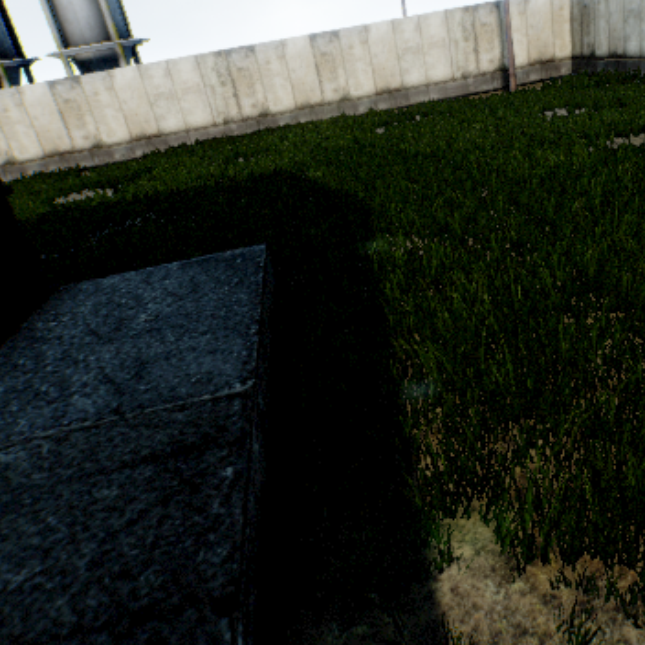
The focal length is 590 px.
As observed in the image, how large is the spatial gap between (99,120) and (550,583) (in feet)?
89.8

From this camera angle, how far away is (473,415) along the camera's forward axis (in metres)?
4.76

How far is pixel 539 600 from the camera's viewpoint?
3.45 metres

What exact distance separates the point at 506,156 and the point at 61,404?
995 centimetres

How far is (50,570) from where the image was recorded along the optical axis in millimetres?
3752

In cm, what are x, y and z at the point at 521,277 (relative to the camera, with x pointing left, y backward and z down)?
(-250, -704, -56)

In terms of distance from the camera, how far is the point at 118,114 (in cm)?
2634

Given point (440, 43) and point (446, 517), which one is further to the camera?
point (440, 43)

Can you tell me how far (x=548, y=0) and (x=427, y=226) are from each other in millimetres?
21783

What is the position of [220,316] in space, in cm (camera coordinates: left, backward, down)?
(110, -679, -8)

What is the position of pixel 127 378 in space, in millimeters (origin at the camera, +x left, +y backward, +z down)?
(1811, -5878, 522)

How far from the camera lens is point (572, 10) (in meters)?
24.9

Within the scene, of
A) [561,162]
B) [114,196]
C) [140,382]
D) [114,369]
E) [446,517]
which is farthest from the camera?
[114,196]

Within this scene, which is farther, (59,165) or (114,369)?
(59,165)

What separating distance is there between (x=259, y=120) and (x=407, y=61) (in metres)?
7.18

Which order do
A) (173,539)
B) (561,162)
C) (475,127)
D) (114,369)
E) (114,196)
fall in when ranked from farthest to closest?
(114,196)
(475,127)
(561,162)
(114,369)
(173,539)

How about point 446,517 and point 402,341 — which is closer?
point 446,517

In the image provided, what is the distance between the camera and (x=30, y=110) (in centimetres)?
2615

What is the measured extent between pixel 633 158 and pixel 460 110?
11.7m

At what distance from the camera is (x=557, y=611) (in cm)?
335

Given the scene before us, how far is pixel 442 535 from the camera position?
3.72 m

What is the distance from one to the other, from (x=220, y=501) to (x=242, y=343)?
2285mm

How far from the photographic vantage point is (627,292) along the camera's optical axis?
19.9ft
